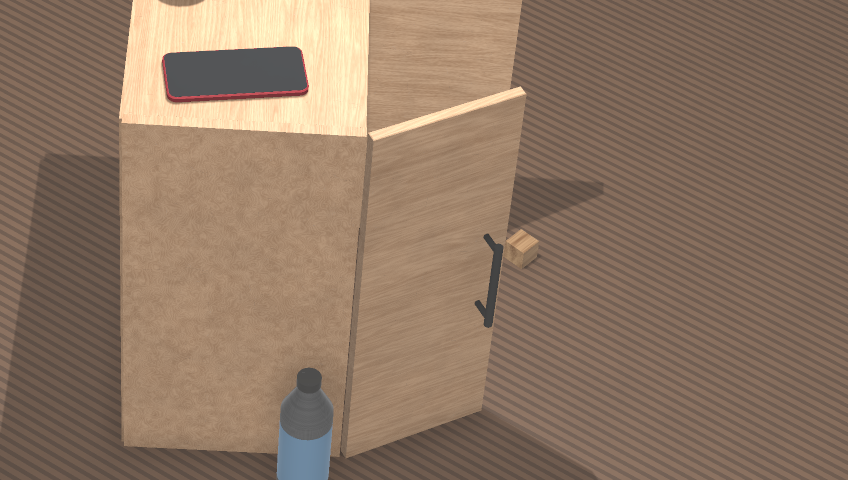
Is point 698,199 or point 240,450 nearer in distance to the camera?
point 240,450

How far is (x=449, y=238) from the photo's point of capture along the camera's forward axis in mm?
3128

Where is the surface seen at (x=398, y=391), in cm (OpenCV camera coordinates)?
(-3.2, 18.9, 329.4)

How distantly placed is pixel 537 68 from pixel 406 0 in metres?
0.59

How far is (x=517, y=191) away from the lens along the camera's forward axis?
3699 mm

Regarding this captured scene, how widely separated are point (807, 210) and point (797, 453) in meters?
0.45

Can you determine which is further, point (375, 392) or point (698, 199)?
point (698, 199)

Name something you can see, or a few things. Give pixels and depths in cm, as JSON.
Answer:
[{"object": "phone", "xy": [235, 74], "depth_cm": 298.3}, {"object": "bottle", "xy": [305, 430], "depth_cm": 319.3}]

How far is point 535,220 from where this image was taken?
3.66 meters

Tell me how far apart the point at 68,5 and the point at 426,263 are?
3.263 feet

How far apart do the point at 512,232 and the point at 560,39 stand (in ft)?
1.35

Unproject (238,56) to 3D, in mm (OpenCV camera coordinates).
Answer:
(-211, -208, 3004)

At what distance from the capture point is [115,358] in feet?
11.25

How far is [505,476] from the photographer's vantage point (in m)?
3.34

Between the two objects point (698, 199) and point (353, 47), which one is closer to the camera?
point (353, 47)

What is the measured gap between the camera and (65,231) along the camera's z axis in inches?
140.91

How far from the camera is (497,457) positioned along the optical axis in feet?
11.04

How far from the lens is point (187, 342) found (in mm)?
3188
